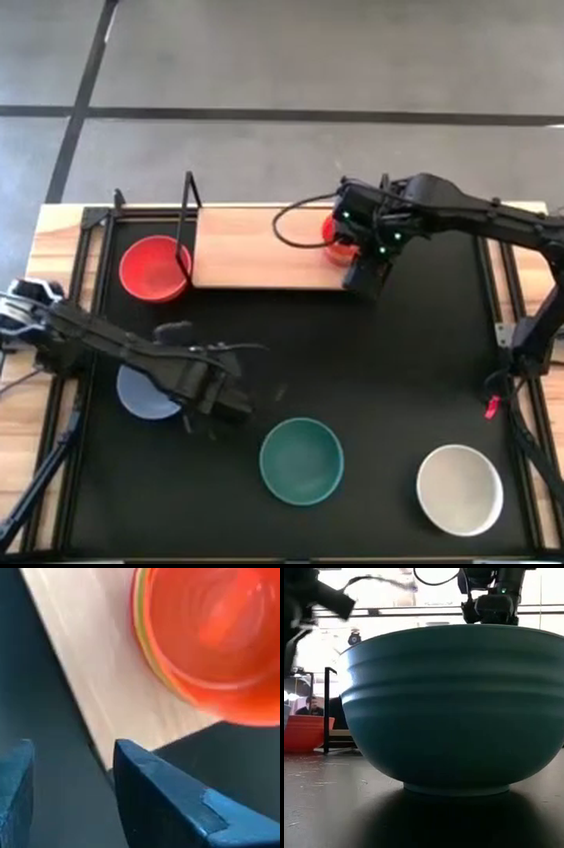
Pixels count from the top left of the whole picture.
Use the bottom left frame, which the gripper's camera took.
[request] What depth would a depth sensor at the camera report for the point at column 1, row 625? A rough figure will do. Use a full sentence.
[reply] From the lens, the point at column 1, row 625 is about 27cm away.
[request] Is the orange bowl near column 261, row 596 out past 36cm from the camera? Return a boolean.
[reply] False
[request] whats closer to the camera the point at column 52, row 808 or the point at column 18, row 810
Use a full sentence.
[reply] Between the point at column 52, row 808 and the point at column 18, row 810, the one more in the foreground is the point at column 18, row 810.
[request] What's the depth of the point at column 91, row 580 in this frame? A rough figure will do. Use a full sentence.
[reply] The estimated depth of the point at column 91, row 580 from the camera is 25cm.
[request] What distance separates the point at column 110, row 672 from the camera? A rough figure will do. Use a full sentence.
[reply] Along the camera's viewing axis, the point at column 110, row 672 is 26cm out.
